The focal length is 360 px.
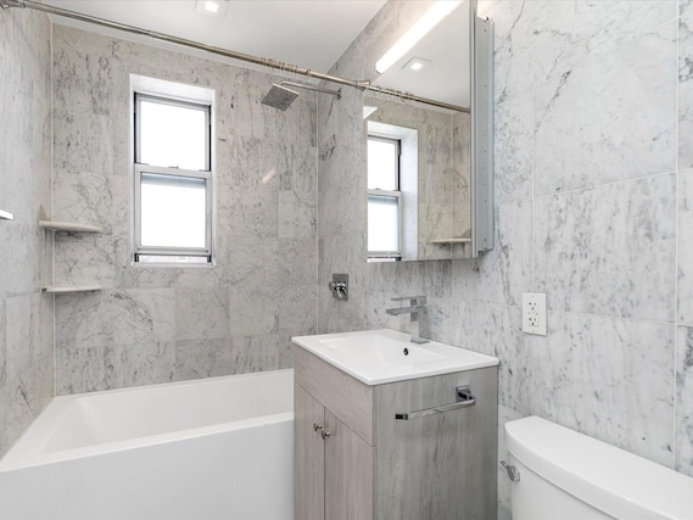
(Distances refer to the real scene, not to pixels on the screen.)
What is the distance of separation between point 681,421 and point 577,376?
0.72 feet

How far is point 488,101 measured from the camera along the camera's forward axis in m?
1.28

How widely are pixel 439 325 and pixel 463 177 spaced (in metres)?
0.61

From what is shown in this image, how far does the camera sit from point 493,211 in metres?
1.27

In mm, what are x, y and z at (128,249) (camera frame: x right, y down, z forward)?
(-1330, -67, 2144)

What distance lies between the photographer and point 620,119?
0.93m

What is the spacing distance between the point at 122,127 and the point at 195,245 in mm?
839

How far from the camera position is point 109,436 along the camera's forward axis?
1.99m

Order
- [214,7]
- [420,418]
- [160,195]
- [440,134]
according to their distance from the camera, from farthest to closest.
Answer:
1. [160,195]
2. [214,7]
3. [440,134]
4. [420,418]

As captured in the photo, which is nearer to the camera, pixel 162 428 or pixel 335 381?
pixel 335 381

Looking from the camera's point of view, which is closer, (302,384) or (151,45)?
(302,384)

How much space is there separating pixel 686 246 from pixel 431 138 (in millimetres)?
908

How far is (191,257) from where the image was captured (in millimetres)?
2461

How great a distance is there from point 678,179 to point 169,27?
244 cm

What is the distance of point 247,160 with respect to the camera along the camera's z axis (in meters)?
2.46

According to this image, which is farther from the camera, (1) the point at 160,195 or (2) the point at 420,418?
(1) the point at 160,195

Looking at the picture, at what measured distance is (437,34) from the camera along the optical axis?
4.70 feet

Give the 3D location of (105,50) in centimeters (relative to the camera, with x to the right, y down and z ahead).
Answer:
(-143, -124, 207)

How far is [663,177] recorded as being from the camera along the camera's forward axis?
0.84 metres

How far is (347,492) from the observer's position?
3.83ft

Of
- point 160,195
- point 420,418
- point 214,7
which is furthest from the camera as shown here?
point 160,195

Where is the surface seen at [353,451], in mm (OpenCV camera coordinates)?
(20, 596, 1129)

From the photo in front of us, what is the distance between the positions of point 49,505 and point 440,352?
5.06 feet
